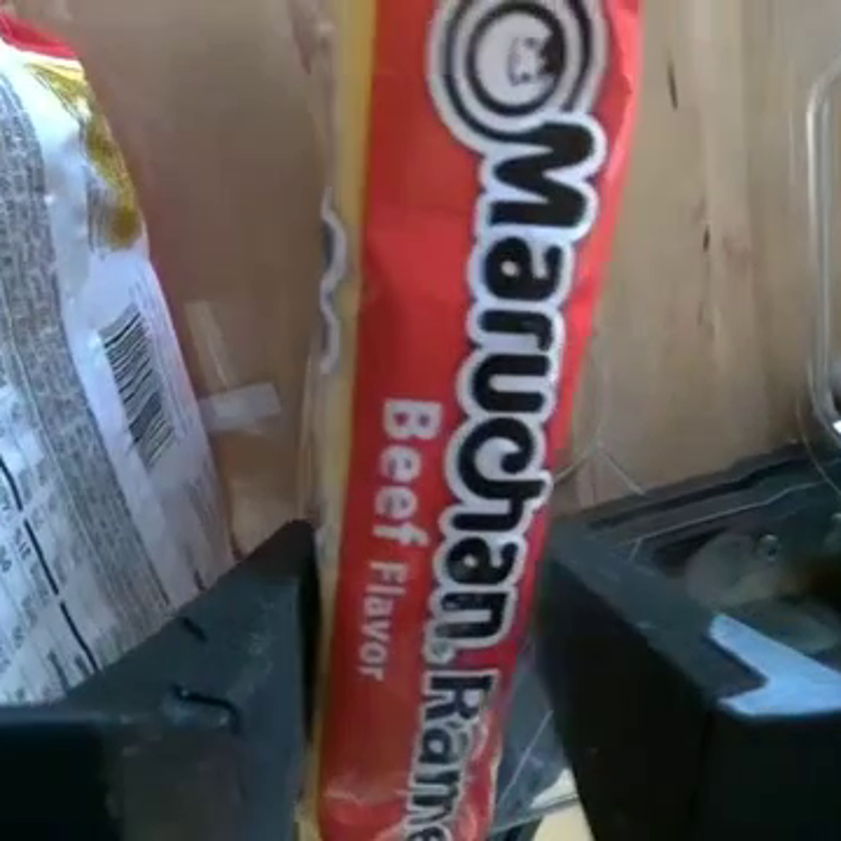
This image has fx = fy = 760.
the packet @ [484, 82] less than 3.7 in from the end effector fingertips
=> Yep
